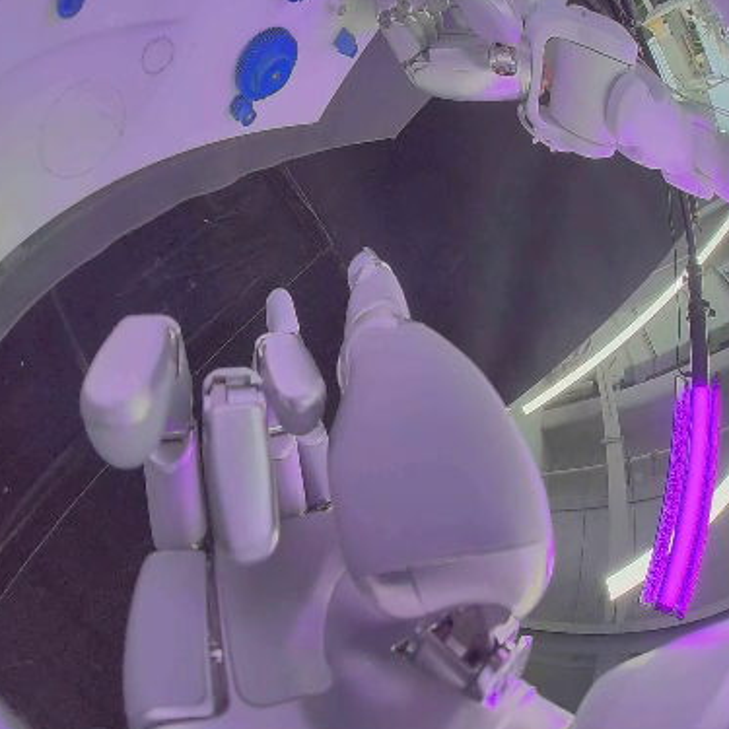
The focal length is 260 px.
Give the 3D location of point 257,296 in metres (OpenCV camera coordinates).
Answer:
(-0.320, -0.162, 0.734)

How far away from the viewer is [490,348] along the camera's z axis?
0.981m

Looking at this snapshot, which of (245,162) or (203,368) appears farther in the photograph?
(203,368)

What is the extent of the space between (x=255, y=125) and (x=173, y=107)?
11.1 cm

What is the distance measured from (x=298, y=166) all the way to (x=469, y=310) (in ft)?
2.412

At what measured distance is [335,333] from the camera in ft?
2.886

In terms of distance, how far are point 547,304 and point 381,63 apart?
87.1 centimetres

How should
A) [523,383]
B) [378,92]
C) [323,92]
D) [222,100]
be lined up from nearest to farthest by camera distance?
[222,100] < [323,92] < [378,92] < [523,383]

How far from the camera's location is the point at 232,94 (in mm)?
163

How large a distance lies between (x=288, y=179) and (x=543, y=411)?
314.0 centimetres

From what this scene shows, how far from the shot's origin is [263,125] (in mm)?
233

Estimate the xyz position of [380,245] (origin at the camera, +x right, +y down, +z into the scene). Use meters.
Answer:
(0.055, -0.325, 0.864)

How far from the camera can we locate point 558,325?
2.818 feet

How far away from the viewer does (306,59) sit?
0.615ft

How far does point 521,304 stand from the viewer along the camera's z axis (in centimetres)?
85.9

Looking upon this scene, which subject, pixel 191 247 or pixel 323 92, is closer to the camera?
pixel 323 92

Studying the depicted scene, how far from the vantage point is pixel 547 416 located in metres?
2.595

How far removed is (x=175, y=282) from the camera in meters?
0.588

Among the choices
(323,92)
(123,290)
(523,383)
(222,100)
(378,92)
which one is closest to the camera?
(222,100)

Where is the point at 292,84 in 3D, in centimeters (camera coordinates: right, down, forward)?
(-7.4, -23.7, 20.9)

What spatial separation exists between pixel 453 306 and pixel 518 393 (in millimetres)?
466

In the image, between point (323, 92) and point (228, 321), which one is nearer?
point (323, 92)

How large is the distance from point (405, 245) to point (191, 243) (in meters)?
0.672
